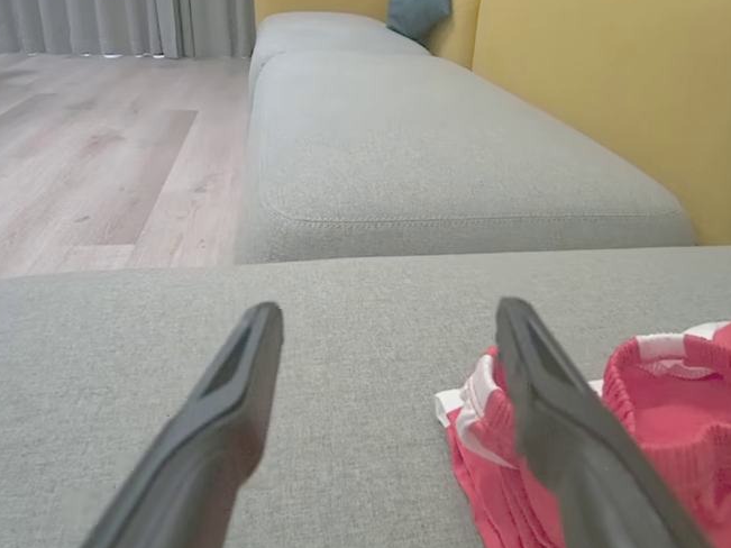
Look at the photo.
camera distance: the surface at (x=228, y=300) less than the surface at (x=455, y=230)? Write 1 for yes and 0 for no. 1
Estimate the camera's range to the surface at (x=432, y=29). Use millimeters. 1819
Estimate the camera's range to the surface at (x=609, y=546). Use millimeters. 63
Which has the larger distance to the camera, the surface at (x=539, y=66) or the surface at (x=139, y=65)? surface at (x=139, y=65)
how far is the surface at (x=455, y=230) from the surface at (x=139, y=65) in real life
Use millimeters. 3040
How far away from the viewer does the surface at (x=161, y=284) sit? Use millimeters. 400
